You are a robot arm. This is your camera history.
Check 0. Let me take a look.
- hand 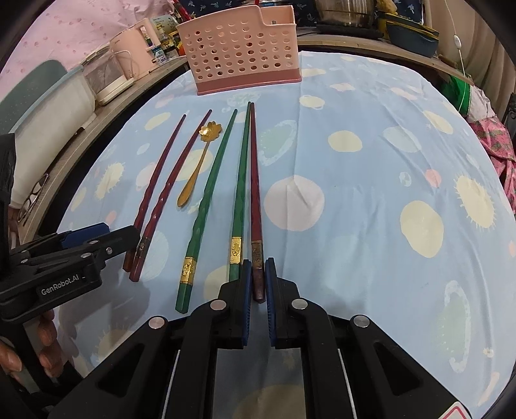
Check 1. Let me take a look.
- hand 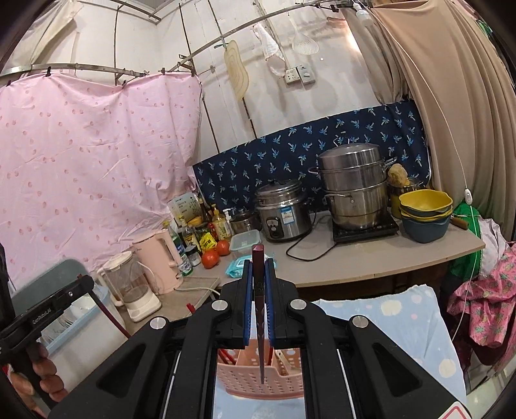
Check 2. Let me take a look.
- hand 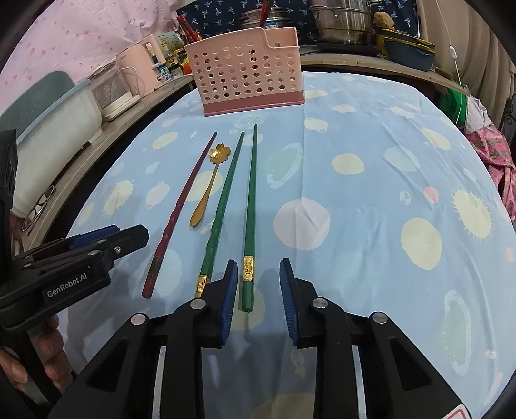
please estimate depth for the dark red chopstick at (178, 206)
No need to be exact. 0.20 m
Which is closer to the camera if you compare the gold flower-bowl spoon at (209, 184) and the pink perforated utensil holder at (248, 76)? the gold flower-bowl spoon
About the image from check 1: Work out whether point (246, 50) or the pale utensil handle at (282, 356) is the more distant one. point (246, 50)
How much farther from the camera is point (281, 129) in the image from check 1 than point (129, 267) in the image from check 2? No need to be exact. 0.97 m
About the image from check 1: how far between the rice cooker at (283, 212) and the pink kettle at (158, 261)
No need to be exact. 0.57 m
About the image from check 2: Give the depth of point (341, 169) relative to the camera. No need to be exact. 0.18 m
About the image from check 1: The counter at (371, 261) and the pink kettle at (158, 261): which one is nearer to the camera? the counter
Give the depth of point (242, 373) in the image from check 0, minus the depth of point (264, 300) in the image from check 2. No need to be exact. -0.04 m
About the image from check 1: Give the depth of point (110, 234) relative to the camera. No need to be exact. 0.70 m
